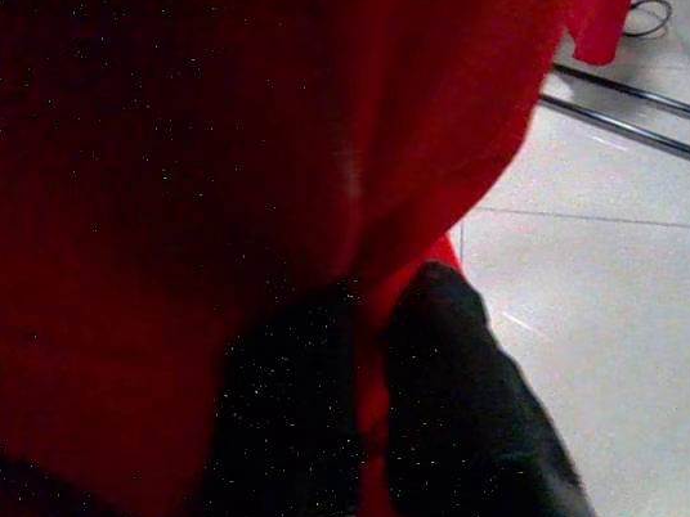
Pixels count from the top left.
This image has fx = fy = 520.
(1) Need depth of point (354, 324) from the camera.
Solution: 3.0in
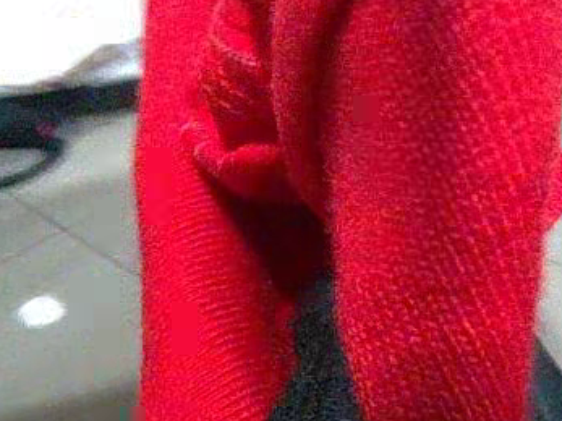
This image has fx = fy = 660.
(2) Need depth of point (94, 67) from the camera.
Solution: 14.3in
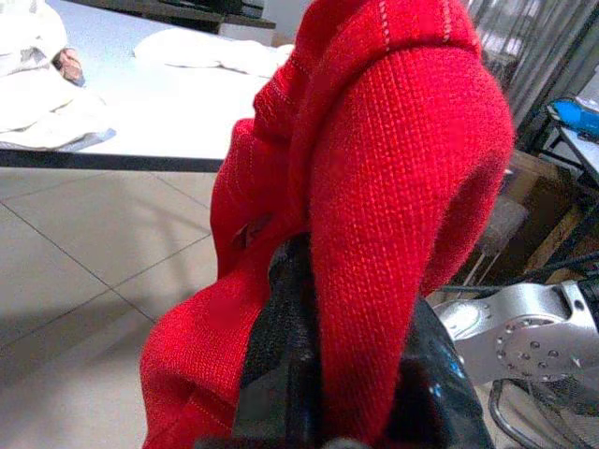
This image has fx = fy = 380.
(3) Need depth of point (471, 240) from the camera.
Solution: 3.0in
